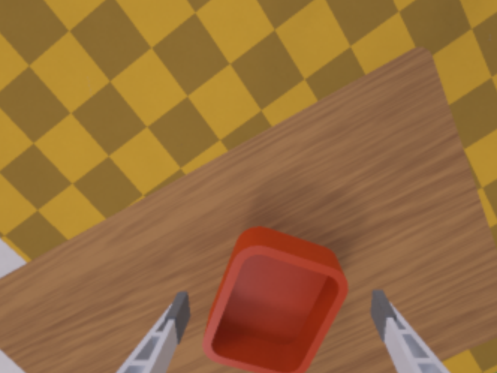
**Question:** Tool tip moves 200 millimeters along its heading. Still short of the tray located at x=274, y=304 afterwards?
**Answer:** no

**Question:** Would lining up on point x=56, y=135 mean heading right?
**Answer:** no

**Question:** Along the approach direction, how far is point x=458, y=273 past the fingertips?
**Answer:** 107 millimeters

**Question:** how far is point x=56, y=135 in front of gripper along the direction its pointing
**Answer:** 91 millimeters

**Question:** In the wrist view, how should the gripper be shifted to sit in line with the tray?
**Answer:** left: 4 millimeters; down: 74 millimeters

